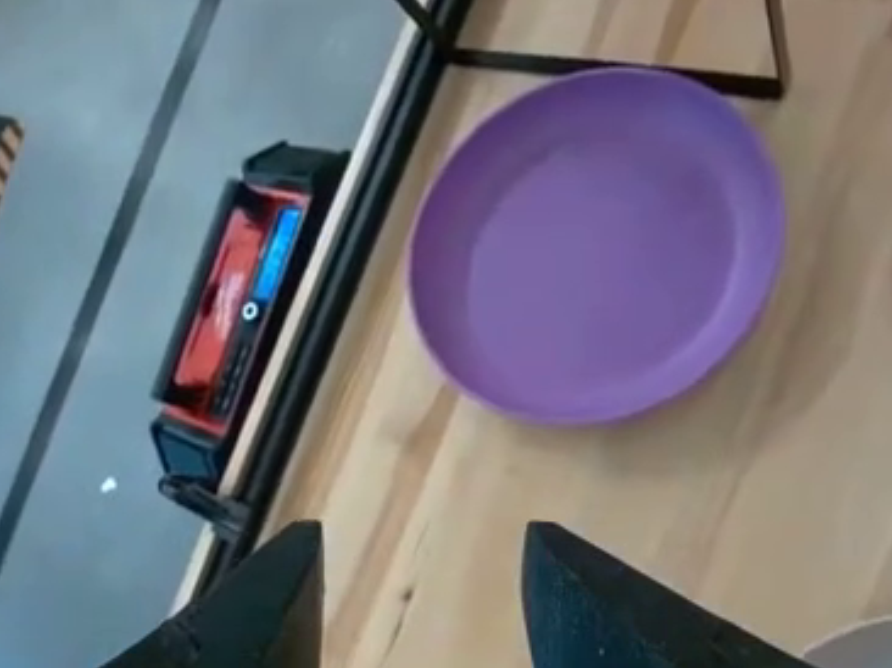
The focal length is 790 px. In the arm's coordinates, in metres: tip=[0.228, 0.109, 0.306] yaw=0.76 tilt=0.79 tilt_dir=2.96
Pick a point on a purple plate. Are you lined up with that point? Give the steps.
Purple plate: pixel (600, 240)
Spot straight below the gripper: (730, 608)
Error right in the picture ≈ -0.042 m
Error up in the picture ≈ 0.198 m
Picture right, in the arm's axes = (cos(yaw), sin(yaw)) = (cos(0.76), sin(0.76)) = (0.725, 0.689)
Picture up, in the arm's axes = (-sin(yaw), cos(yaw)) = (-0.689, 0.725)
Move = error right × picture right + error up × picture up = -0.042 × (0.725, 0.689) + 0.198 × (-0.689, 0.725) = (-0.167, 0.115) m
New position = tip + move = (0.228, 0.109) + (-0.167, 0.115) = (0.061, 0.224) m
Length of the move = √((-0.167)² + 0.115²) = 0.203 m
Lined up (within 0.02 m)? 0.203 ≥ 0.02, so no
